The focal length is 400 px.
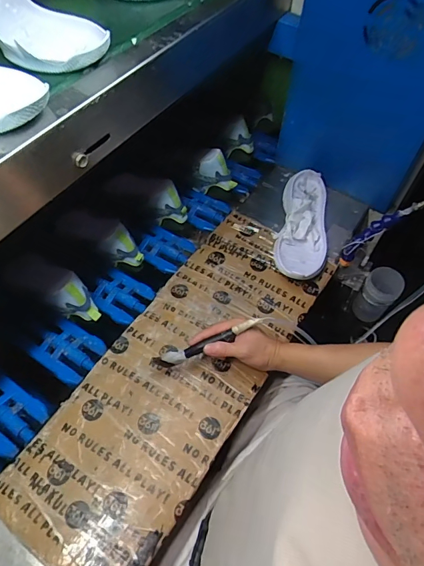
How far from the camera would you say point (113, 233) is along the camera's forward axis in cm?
73.7

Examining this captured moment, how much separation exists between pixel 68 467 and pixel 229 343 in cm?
29.6

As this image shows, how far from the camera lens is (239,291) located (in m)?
0.745

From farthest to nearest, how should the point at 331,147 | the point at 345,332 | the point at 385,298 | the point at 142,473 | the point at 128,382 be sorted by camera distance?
1. the point at 345,332
2. the point at 331,147
3. the point at 385,298
4. the point at 128,382
5. the point at 142,473

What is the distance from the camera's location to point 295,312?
730mm

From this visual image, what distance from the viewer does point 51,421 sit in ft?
2.011

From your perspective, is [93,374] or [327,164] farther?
[327,164]

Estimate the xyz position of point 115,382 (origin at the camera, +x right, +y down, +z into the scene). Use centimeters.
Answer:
(-15.8, 16.2, 64.5)

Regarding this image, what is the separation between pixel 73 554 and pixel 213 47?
0.805m

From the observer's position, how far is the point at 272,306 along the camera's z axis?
0.732m

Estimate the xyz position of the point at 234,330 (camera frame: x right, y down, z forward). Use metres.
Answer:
(0.035, 0.074, 0.613)

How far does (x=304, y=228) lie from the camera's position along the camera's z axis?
790 millimetres

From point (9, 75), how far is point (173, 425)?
502 millimetres

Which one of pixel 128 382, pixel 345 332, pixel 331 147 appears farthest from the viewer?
pixel 345 332

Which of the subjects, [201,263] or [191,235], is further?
[191,235]

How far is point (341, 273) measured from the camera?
2.751ft

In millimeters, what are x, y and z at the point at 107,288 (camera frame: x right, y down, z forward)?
(-207, 11, 780)

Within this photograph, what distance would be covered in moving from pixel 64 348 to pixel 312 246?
510 millimetres

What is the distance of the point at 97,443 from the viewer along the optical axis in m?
0.595

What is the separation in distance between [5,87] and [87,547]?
56.8cm

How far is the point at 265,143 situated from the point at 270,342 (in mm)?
599

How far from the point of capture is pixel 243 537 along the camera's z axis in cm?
34.0

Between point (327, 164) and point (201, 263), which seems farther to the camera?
point (327, 164)
